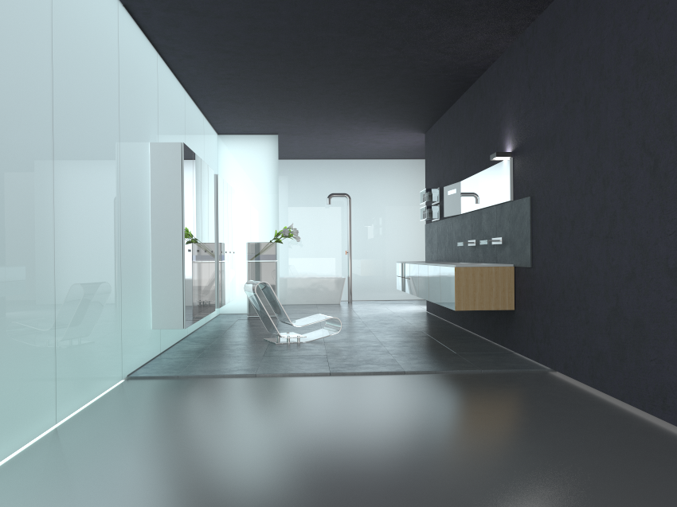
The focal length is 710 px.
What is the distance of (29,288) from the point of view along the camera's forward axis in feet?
15.4

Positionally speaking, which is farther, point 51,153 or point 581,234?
point 581,234

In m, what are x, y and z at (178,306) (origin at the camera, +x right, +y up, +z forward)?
(-1.90, -0.63, 8.38)

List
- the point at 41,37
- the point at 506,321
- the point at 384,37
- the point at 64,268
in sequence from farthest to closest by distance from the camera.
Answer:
the point at 506,321, the point at 384,37, the point at 64,268, the point at 41,37

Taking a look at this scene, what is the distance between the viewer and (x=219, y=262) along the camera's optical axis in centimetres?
1170

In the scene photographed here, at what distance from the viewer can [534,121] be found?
7846mm

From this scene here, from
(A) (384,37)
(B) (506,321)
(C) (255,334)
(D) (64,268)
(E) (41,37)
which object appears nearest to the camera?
(E) (41,37)

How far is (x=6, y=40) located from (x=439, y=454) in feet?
12.1

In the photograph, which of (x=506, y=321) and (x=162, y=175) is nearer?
(x=162, y=175)

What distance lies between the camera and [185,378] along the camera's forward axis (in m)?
7.16

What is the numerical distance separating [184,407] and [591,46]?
470 cm

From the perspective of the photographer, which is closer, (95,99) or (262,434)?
(262,434)

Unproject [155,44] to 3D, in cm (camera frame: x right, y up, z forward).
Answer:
(-221, 253, 859)

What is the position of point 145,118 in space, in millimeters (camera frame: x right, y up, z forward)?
(-2226, 1560, 8169)

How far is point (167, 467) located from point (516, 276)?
18.1 ft

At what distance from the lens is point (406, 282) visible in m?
12.7

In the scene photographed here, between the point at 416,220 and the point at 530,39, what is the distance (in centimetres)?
1106

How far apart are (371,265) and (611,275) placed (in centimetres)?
1303

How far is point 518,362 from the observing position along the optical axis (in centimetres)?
786

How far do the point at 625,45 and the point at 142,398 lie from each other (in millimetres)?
4965

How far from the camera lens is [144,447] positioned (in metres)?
4.57

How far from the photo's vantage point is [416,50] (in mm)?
8907

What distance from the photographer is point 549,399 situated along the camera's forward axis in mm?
5910
